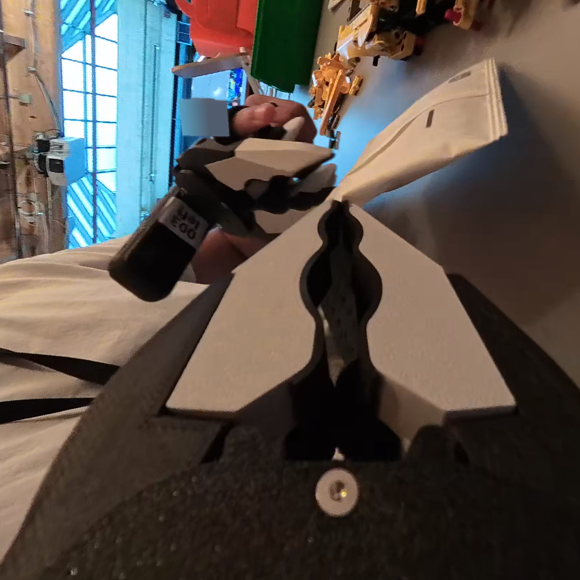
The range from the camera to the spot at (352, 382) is 11.1 inches.
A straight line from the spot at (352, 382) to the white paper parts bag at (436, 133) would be 8.0 inches long.
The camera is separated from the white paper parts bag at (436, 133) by 5.0 inches.
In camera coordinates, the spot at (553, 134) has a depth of 5.3 inches.
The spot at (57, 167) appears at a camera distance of 182.4 inches.
